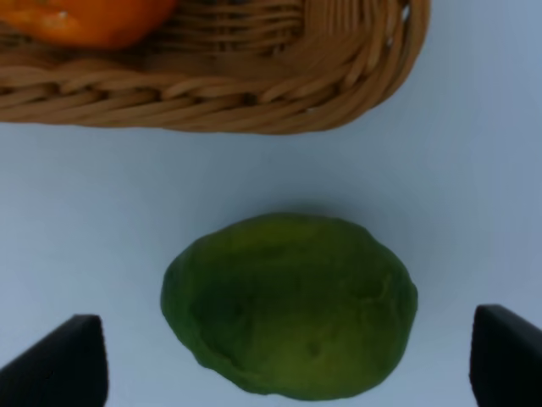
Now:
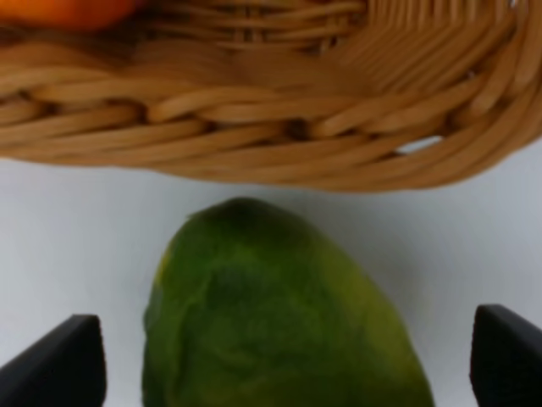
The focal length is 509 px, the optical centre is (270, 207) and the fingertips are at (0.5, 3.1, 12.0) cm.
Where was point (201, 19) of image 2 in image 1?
[191, 37]
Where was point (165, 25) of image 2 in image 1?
[167, 43]
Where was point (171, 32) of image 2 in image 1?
[171, 48]
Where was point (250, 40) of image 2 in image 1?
[224, 50]
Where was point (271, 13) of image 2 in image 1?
[238, 30]
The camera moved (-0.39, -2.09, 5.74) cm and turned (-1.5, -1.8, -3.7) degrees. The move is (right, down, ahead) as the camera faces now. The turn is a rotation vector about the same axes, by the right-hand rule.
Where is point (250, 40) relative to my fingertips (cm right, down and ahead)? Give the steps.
Same point in image 1: (224, 50)
Lens distortion: small
With the camera's turn undone = (224, 50) rotated by (1.5, 1.8, 3.7) degrees = (250, 33)
Disparity in y = 33 - 40 = -7 px, too small to triangulate
Depth ≈ 13.4 cm
Right of the camera = (x - centre x) × depth / focal length = (250 - 270) × 13.4 / 509 = -0.5 cm
Down from the camera = (y - centre y) × depth / focal length = (40 - 207) × 13.4 / 509 = -4.4 cm
From the fingertips = (right, down, depth) - fingertips = (-0.5, -4.4, 13.4) - (0.5, 3.1, 12.0) = (-1.0, -7.5, 1.4) cm
Is that point where the fingertips would close? no
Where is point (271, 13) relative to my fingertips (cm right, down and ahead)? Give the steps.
Same point in image 1: (238, 30)
Lens distortion: small
With the camera's turn undone = (238, 30) rotated by (1.5, 1.8, 3.7) degrees = (266, 14)
Disparity in x = 266 - 271 = -5 px, too small to triangulate
Depth ≈ 13.3 cm
Right of the camera = (x - centre x) × depth / focal length = (271 - 270) × 13.3 / 509 = 0.0 cm
Down from the camera = (y - centre y) × depth / focal length = (13 - 207) × 13.3 / 509 = -5.1 cm
From the fingertips = (right, down, depth) - fingertips = (0.0, -5.1, 13.3) - (0.5, 3.1, 12.0) = (-0.5, -8.2, 1.3) cm
Is that point where the fingertips would close? no
